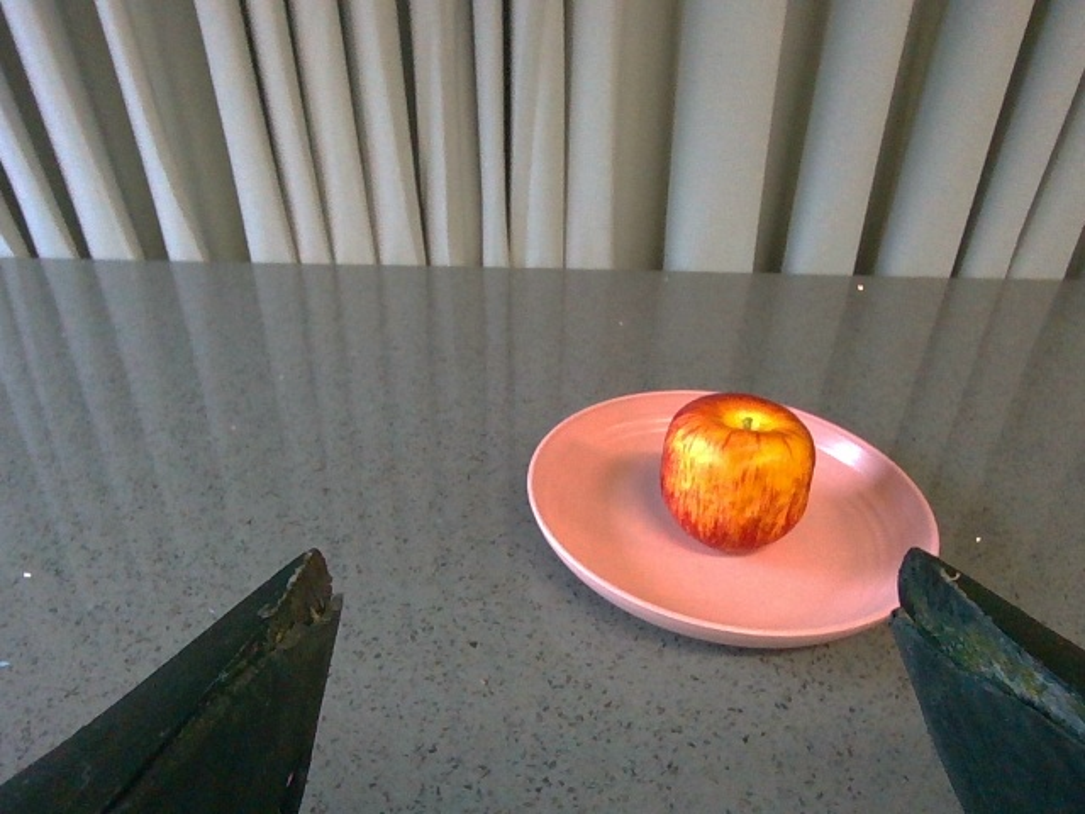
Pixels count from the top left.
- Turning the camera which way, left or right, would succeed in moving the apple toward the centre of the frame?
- right
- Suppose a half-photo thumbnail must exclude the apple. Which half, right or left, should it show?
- left
